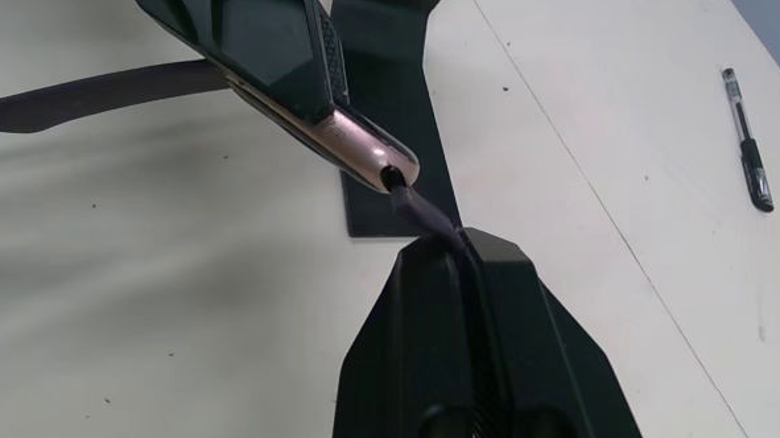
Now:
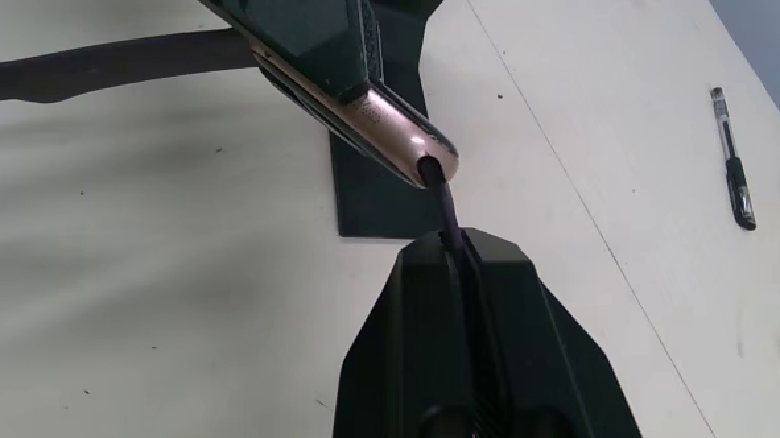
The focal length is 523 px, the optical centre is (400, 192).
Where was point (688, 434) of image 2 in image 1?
[710, 422]
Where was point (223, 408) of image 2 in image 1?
[240, 412]
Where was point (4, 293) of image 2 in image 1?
[22, 307]
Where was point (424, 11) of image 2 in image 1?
[425, 7]
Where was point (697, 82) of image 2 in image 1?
[707, 64]
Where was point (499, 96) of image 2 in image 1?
[505, 89]
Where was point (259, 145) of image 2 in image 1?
[265, 150]
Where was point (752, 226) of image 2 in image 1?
[770, 208]
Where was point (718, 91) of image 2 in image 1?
[730, 72]
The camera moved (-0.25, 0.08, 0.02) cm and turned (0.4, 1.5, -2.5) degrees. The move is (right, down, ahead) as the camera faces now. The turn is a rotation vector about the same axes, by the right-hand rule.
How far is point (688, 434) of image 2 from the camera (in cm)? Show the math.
Match in image 1: (710, 422)
Lens distortion: small
Corrected for the turn = (710, 422) rotated by (-0.4, -1.5, 2.5) degrees = (683, 436)
Shift in x = 683 - 688 = -5 px, too small to triangulate
Depth: about 26.8 cm
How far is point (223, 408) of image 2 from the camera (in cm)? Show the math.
Match in image 1: (240, 412)
Lens distortion: small
Corrected for the turn = (240, 412) rotated by (-0.4, -1.5, 2.5) degrees = (215, 411)
Shift in x = 215 - 223 = -8 px, too small to triangulate
Depth: about 15.7 cm
